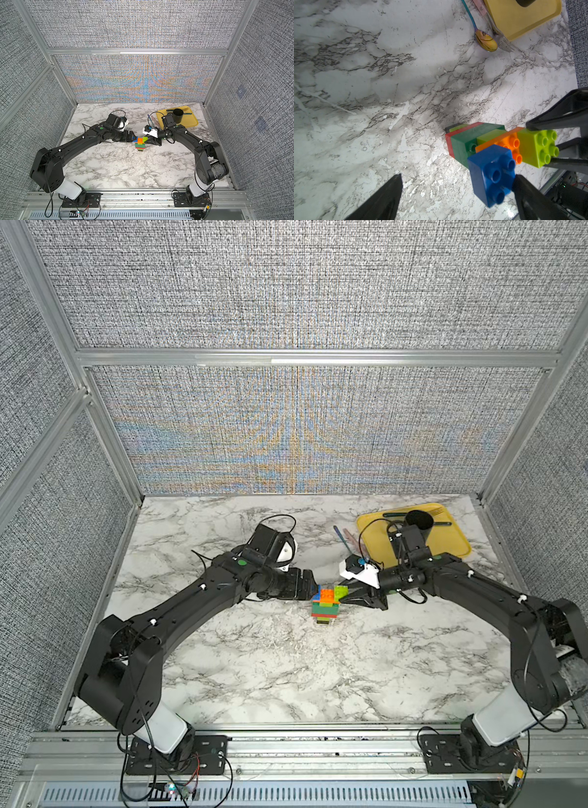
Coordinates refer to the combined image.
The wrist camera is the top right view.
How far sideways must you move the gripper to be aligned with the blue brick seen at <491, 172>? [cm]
right 2.3 cm
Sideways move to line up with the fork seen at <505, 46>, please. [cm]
right 11.3 cm
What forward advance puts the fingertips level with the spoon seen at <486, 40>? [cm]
around 21.5 cm
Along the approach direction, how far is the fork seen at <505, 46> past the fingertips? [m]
around 0.252 m
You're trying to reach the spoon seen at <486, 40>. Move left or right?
right
